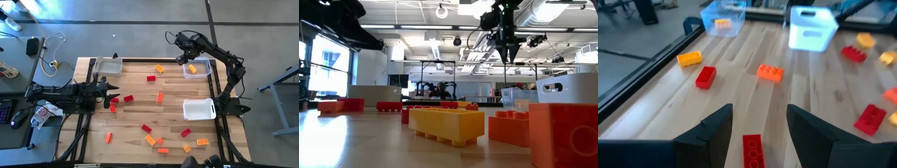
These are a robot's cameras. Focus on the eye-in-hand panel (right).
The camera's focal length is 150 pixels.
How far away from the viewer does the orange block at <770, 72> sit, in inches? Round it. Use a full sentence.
From the lens, the orange block at <770, 72> is about 15 inches away.
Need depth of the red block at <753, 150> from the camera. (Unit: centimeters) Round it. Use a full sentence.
The distance between the lens and the red block at <753, 150> is 25 centimeters.
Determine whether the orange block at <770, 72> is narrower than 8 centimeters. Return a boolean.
true
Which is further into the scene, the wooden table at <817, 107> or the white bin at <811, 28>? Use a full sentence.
Between the wooden table at <817, 107> and the white bin at <811, 28>, the one lying at greater depth is the white bin.
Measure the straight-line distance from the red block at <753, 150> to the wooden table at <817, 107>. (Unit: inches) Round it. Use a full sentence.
The segment joining the red block at <753, 150> and the wooden table at <817, 107> has a length of 7 inches.
